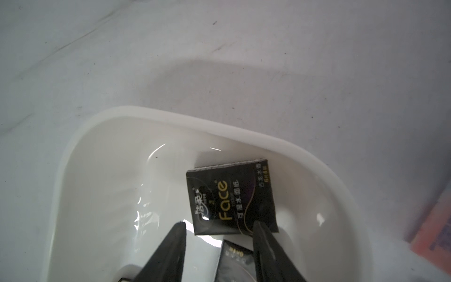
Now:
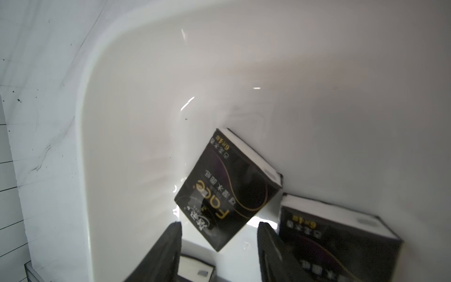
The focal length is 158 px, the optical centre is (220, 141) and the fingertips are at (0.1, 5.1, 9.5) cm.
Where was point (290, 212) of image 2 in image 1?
[229, 245]
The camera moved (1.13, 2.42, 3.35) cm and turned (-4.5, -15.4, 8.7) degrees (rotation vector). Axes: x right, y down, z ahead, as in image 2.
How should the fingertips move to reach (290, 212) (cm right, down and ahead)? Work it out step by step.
In image 1: (229, 245)
Lens distortion: small, but non-square pixels can throw off triangulation
Depth ≈ 8.2 cm
Right of the camera ≈ 3.6 cm
Down from the camera ≈ 3.4 cm
From the fingertips = (right, down, depth) − fingertips = (3.6, 3.4, 8.2) − (0.1, 5.1, 9.5) = (3.5, -1.7, -1.3) cm
Between the fingers? no
